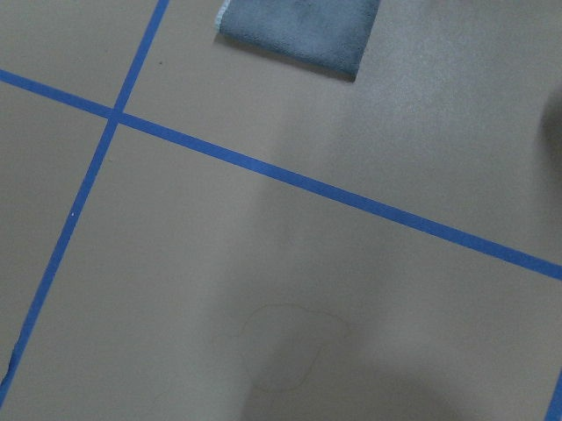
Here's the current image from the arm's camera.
- pixel <219, 50> depth (from camera): 345 mm.
- dist pixel <147, 253> to pixel <230, 96>: 148 mm.
- depth to pixel <230, 96>: 339 mm.
- camera range to pixel <86, 203>: 348 mm.
- pixel <212, 307> depth (from camera): 324 mm.
- pixel <322, 141> depth (from camera): 324 mm.
